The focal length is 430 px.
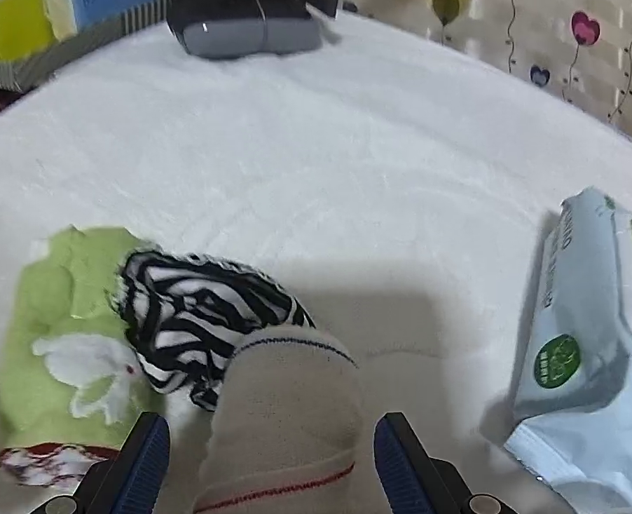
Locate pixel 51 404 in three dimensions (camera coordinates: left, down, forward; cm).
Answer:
(8.2, 4.4, 11.0)

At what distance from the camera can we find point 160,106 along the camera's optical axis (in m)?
0.298

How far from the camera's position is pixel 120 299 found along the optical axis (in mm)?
143

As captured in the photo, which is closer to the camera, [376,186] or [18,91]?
[376,186]

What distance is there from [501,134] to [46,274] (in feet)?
1.052

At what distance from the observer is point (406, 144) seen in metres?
0.282

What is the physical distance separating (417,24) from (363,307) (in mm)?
498

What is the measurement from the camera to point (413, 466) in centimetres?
8.7

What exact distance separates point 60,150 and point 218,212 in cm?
14.0

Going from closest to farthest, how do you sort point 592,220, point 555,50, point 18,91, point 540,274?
point 592,220 → point 540,274 → point 18,91 → point 555,50

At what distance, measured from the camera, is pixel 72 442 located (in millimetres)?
103

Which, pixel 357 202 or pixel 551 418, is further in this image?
pixel 357 202

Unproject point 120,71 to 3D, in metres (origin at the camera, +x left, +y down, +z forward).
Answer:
(0.173, -0.176, 0.343)

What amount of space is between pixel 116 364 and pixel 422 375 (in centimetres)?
12.0

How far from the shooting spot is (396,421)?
0.348ft

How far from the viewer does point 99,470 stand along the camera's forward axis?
80mm

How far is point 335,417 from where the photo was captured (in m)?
0.112
